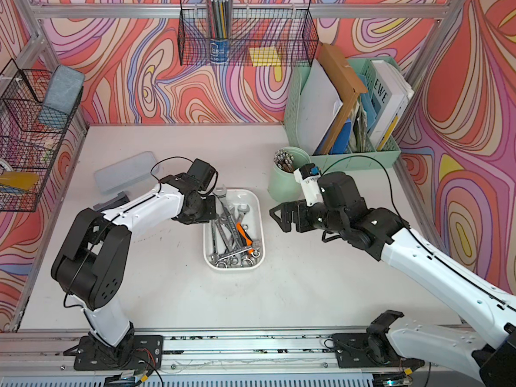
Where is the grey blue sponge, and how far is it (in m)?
(63, 95), 0.827 m
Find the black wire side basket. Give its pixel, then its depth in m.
(15, 137), 0.819 m
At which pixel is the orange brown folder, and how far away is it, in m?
(349, 85), 0.855 m
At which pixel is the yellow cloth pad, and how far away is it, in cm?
(14, 179), 68.1 cm
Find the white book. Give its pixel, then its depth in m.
(396, 91), 0.954 m
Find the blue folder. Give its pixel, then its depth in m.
(341, 143), 1.020 m
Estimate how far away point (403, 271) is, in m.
0.520
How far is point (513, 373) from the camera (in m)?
0.399
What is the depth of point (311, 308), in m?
0.824
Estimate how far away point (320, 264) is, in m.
0.892
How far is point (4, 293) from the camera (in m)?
0.816
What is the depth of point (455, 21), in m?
0.913
